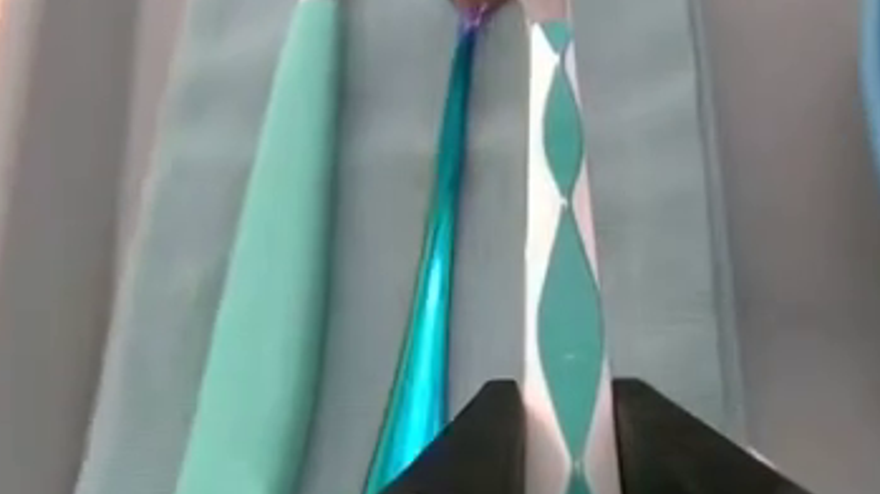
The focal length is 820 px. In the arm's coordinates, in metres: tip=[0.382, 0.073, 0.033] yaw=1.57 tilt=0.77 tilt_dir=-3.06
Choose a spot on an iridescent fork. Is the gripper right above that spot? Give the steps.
Iridescent fork: pixel (432, 296)
Spot straight below the gripper: (574, 419)
Error right in the image ~ -0.027 m
Error up in the image ~ 0.033 m
Image right, in the arm's axes = (cos(yaw), sin(yaw)) = (cos(1.57), sin(1.57)) = (0.001, 1.000)
Image up, in the arm's axes = (-sin(yaw), cos(yaw)) = (-1.000, 0.001)
Move = error right * image right + error up * image up = -0.027 * (0.001, 1.000) + 0.033 * (-1.000, 0.001) = (-0.033, -0.027) m
Target = tip + move = (0.382, 0.073) + (-0.033, -0.027) = (0.349, 0.046) m
Length of the move = sqrt((-0.033)**2 + (-0.027)**2) = 0.043 m
Lined up (within 0.02 m)? 0.043 >= 0.02, so no
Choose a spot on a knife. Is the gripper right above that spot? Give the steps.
Knife: pixel (558, 248)
Spot straight below the gripper: (574, 419)
Error right in the image ~ -0.002 m
Error up in the image ~ 0.018 m
Image right, in the arm's axes = (cos(yaw), sin(yaw)) = (cos(1.57), sin(1.57)) = (0.001, 1.000)
Image up, in the arm's axes = (-sin(yaw), cos(yaw)) = (-1.000, 0.001)
Move = error right * image right + error up * image up = -0.002 * (0.001, 1.000) + 0.018 * (-1.000, 0.001) = (-0.018, -0.002) m
Target = tip + move = (0.382, 0.073) + (-0.018, -0.002) = (0.364, 0.071) m
Length of the move = sqrt((-0.018)**2 + (-0.002)**2) = 0.018 m
Lined up (within 0.02 m)? 0.018 < 0.02, so yes
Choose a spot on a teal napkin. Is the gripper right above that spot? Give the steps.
Teal napkin: pixel (656, 195)
Spot straight below the gripper: (574, 419)
Error right in the image ~ 0.018 m
Error up in the image ~ 0.055 m
Image right, in the arm's axes = (cos(yaw), sin(yaw)) = (cos(1.57), sin(1.57)) = (0.001, 1.000)
Image up, in the arm's axes = (-sin(yaw), cos(yaw)) = (-1.000, 0.001)
Move = error right * image right + error up * image up = 0.018 * (0.001, 1.000) + 0.055 * (-1.000, 0.001) = (-0.055, 0.018) m
Target = tip + move = (0.382, 0.073) + (-0.055, 0.018) = (0.327, 0.091) m
Length of the move = sqrt((-0.055)**2 + 0.018**2) = 0.058 m
Lined up (within 0.02 m)? 0.058 >= 0.02, so no
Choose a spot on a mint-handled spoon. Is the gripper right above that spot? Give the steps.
Mint-handled spoon: pixel (281, 270)
Spot straight below the gripper: (574, 419)
Error right in the image ~ -0.056 m
Error up in the image ~ 0.038 m
Image right, in the arm's axes = (cos(yaw), sin(yaw)) = (cos(1.57), sin(1.57)) = (0.001, 1.000)
Image up, in the arm's axes = (-sin(yaw), cos(yaw)) = (-1.000, 0.001)
Move = error right * image right + error up * image up = -0.056 * (0.001, 1.000) + 0.038 * (-1.000, 0.001) = (-0.038, -0.056) m
Target = tip + move = (0.382, 0.073) + (-0.038, -0.056) = (0.344, 0.017) m
Length of the move = sqrt((-0.038)**2 + (-0.056)**2) = 0.068 m
Lined up (within 0.02 m)? 0.068 >= 0.02, so no
